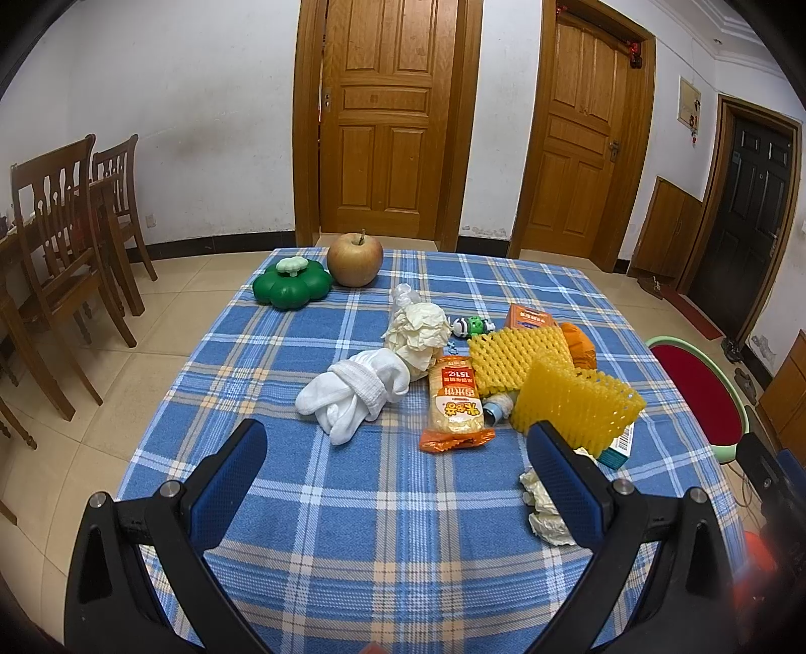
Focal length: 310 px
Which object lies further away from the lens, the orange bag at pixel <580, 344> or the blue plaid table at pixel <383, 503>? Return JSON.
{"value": "orange bag"}
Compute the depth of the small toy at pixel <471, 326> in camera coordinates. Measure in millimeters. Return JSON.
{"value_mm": 306}
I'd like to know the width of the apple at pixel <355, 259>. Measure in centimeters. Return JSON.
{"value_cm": 7.0}
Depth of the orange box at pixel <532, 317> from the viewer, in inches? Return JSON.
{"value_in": 10.8}
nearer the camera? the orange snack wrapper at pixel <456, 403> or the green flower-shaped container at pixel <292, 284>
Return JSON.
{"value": "orange snack wrapper"}
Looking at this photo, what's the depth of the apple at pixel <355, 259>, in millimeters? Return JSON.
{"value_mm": 351}
